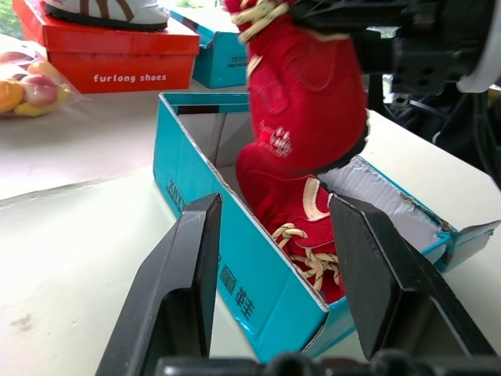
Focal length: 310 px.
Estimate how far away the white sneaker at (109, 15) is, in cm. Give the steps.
Actual size: about 14.4 cm
Edges: (52, 15), (168, 15)
Size in the image = 168 - 52 = 116 px
Depth = focal length * actual size / size in the image = 310 * 14.4 / 116 = 38.5 cm
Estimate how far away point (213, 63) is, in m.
0.50
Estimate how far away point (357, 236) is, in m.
0.08
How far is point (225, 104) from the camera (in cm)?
29.2
